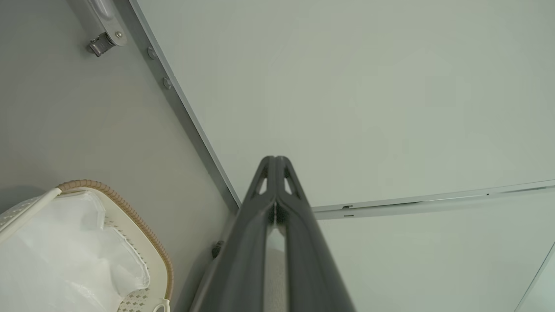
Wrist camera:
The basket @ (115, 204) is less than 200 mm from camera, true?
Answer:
No
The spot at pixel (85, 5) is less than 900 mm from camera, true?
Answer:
Yes
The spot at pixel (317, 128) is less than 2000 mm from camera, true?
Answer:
Yes
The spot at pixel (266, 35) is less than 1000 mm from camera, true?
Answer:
Yes
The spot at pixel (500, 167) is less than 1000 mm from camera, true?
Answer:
Yes
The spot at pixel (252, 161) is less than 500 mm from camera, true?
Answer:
No
